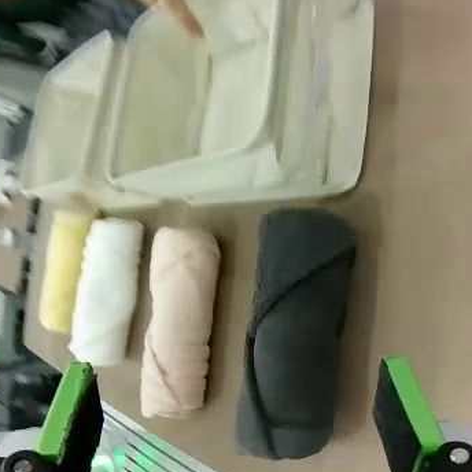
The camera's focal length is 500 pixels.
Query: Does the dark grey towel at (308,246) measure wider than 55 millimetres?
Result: yes
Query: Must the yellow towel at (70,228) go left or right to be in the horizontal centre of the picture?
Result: right
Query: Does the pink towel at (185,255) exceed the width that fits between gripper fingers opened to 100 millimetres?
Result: no
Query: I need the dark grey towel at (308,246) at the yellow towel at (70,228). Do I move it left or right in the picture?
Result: left
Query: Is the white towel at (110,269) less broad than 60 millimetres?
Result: no
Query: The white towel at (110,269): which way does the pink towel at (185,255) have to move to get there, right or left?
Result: left
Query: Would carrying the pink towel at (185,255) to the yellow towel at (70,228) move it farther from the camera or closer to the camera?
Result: farther
